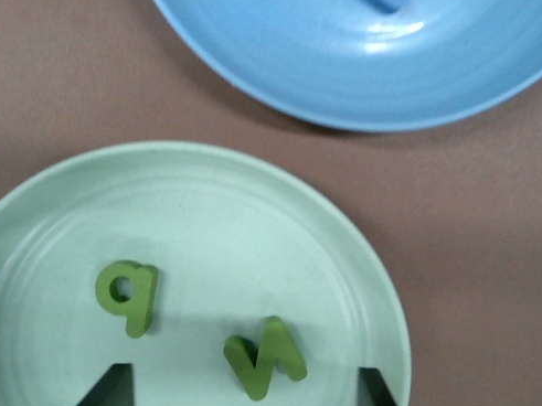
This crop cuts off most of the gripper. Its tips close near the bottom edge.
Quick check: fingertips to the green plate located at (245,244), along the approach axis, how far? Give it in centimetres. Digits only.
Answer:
2.8
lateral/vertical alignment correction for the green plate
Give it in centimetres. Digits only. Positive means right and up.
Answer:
[-0.2, +5.4]
